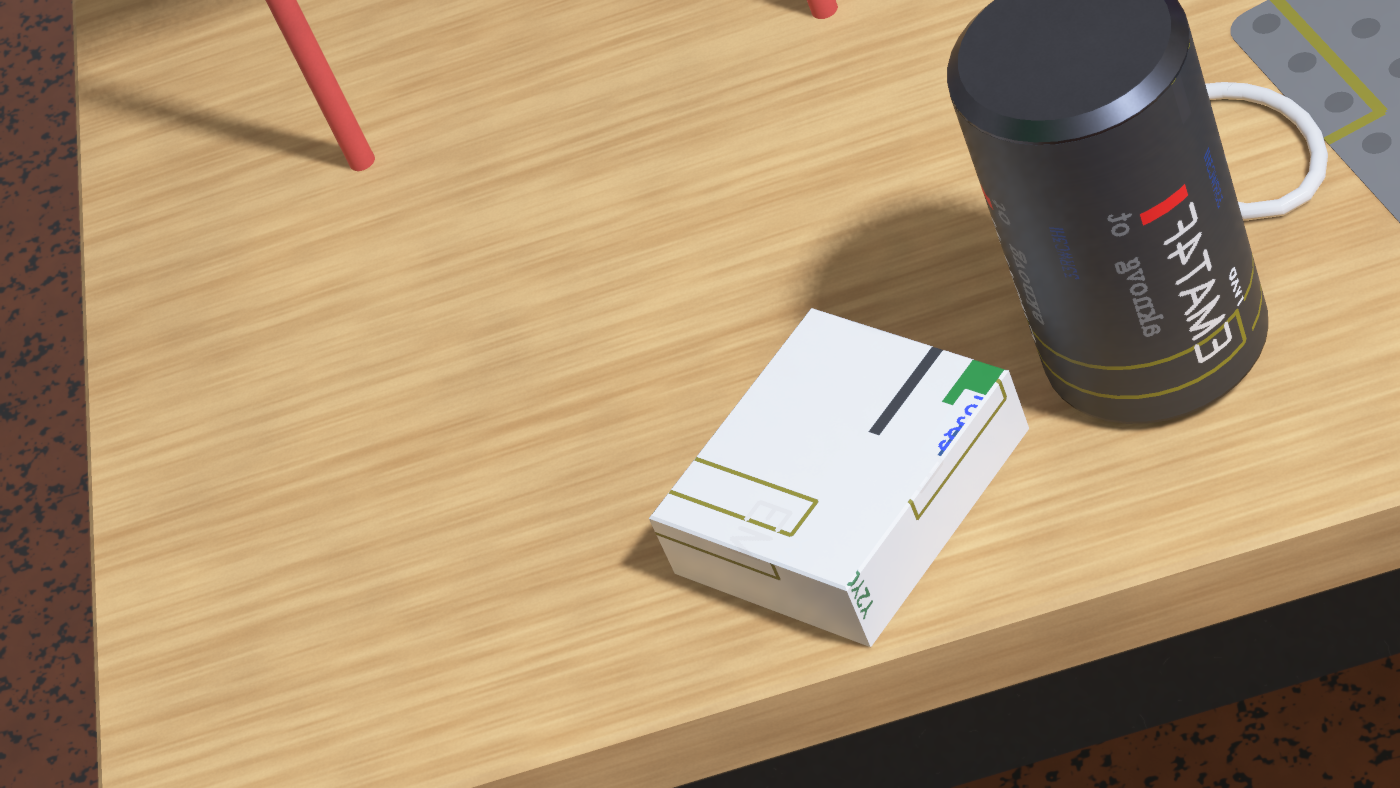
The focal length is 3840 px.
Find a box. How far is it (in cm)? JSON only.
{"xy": [840, 475], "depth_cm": 107.1}
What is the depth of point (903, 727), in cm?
216.1
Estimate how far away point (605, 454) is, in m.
1.142
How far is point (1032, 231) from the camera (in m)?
1.034
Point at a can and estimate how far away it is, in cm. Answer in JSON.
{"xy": [1111, 201], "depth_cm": 101.8}
